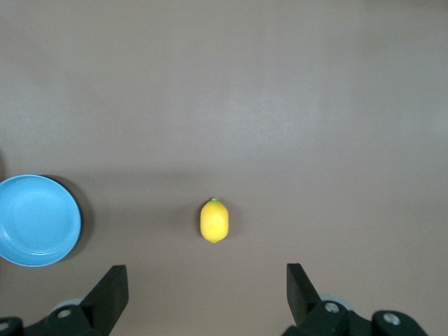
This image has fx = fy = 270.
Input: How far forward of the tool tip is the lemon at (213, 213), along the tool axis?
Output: Approximately 38.1 centimetres
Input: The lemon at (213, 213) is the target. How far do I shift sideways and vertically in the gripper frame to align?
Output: Left by 1.0 centimetres, down by 7.4 centimetres
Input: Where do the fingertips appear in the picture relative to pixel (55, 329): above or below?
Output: Above
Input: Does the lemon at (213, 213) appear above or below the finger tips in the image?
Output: Above
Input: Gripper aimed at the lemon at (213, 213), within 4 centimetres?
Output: No
